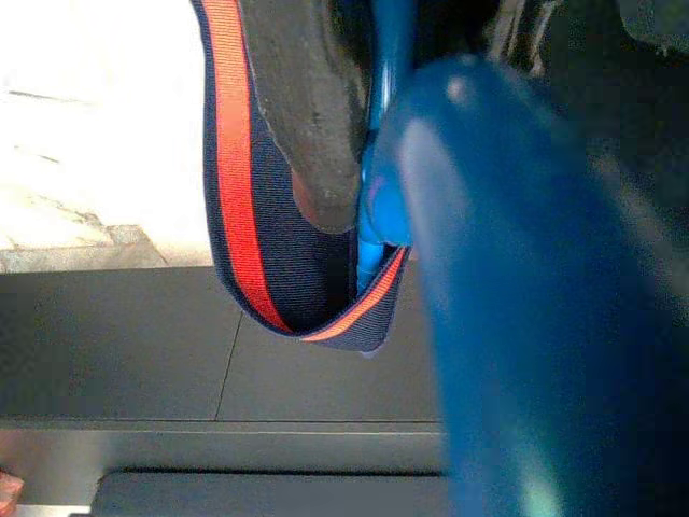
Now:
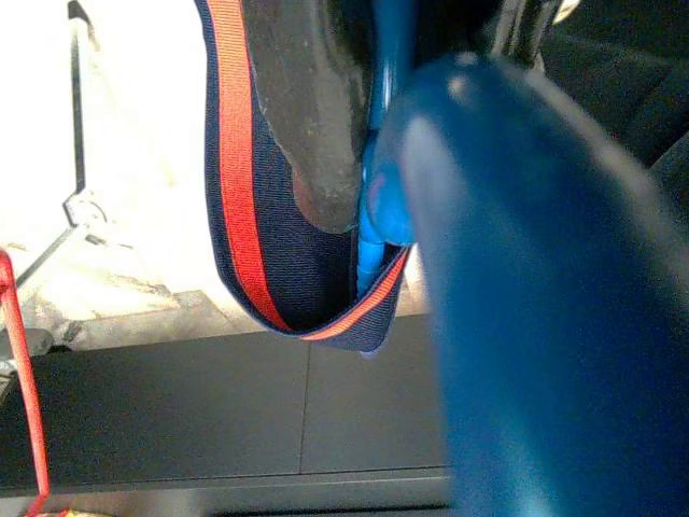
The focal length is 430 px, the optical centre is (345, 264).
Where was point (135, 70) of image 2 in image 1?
out of view
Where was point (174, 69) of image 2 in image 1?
out of view
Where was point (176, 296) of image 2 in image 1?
[109, 230]
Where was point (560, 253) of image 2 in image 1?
on the gripper
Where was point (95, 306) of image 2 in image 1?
[12, 232]
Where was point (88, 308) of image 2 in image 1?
[5, 234]
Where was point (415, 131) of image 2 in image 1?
moved
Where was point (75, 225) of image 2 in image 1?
out of view
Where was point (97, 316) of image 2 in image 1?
[15, 246]
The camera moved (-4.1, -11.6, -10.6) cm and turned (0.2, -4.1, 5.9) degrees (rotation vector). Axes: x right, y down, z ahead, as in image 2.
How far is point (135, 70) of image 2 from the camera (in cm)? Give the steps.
Match in image 1: out of view, so can't triangulate
Depth: about 77.7 cm
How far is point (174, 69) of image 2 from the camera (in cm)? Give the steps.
Match in image 1: out of view, so can't triangulate
Depth: about 77.5 cm
